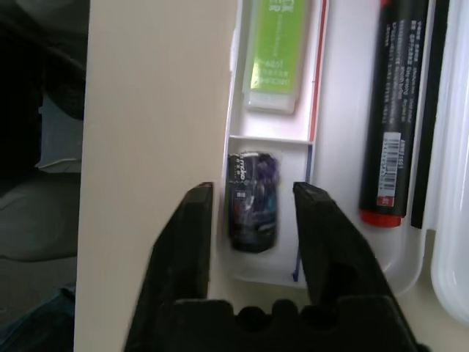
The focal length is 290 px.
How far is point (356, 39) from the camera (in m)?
0.129
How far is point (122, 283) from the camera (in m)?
0.145
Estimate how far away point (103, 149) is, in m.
0.142
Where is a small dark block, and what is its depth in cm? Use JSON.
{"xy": [252, 202], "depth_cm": 12.5}
